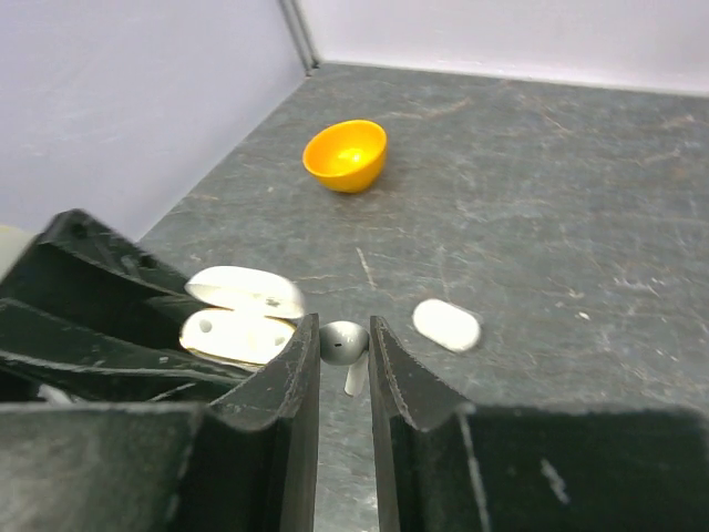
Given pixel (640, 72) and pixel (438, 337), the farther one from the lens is pixel (640, 72).
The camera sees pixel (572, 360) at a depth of 14.9 in.
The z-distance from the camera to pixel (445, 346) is 16.1 in.
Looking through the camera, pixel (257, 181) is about 26.6 in away.
